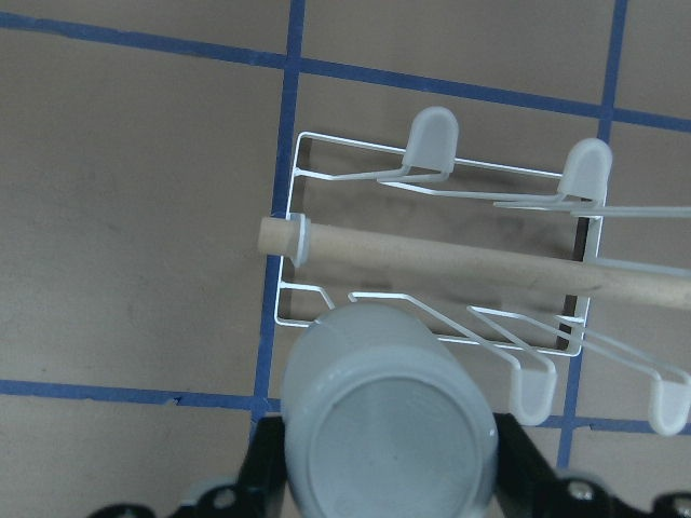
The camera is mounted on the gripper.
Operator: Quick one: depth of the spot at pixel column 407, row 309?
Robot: ~36.6 cm
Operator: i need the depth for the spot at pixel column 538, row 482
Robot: ~11.5 cm
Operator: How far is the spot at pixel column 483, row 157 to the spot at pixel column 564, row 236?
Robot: ~8.7 cm
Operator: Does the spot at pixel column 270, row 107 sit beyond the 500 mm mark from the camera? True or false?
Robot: False
